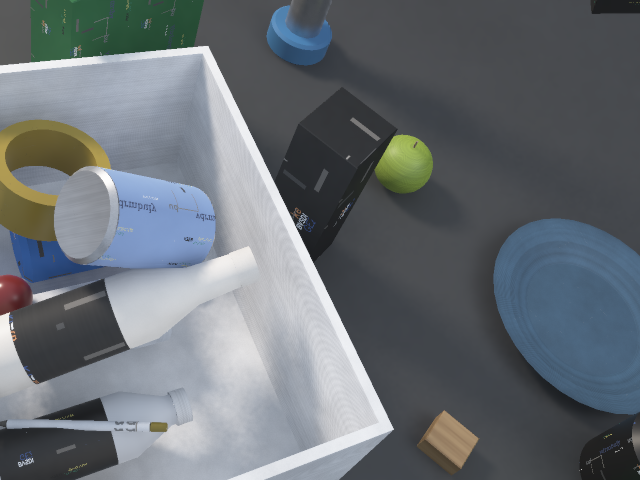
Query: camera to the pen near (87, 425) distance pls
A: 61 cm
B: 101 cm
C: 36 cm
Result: A
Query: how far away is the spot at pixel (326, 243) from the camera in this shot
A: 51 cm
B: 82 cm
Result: B
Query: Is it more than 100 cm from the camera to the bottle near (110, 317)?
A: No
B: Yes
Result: A
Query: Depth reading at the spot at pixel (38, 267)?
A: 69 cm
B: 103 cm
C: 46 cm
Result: A
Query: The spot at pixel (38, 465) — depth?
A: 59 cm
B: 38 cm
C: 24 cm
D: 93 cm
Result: A
